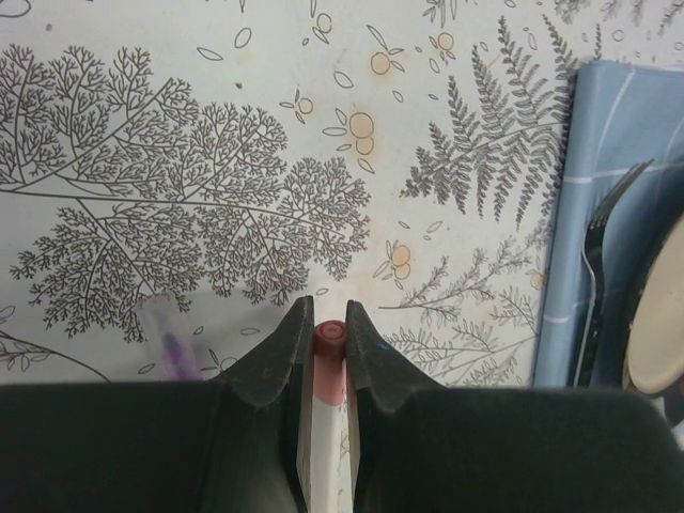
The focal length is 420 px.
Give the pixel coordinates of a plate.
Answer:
[657, 321]

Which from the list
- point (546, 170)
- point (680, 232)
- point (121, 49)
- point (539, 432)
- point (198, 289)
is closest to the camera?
point (539, 432)

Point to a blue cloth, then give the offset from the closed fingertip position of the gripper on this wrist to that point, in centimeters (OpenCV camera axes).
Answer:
[609, 160], offset (15.8, -7.4, 8.6)

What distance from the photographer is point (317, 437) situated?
6.61 inches

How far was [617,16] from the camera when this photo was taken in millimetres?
218

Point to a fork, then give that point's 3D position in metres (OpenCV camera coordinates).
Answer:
(599, 246), at (0.164, -0.009, 0.257)

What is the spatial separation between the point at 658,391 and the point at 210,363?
36.7 cm

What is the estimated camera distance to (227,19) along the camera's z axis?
129 mm

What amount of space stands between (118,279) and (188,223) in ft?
0.093

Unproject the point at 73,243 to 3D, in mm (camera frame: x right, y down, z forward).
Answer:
(-78, -5, 124)

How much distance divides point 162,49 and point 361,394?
0.114 meters

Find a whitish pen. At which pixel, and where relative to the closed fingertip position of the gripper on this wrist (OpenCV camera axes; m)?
(329, 340), offset (0.000, 0.007, -0.018)

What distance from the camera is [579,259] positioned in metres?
0.247

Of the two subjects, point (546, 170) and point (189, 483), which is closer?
point (189, 483)

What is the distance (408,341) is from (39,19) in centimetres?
18.1

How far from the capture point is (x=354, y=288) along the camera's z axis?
180 mm

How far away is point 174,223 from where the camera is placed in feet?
0.451

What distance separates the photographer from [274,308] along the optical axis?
0.164m

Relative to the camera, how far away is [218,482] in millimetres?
40

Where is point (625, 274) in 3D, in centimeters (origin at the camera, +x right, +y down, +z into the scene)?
(19.6, 0.9, 27.8)

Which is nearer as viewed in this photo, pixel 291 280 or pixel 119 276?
pixel 119 276
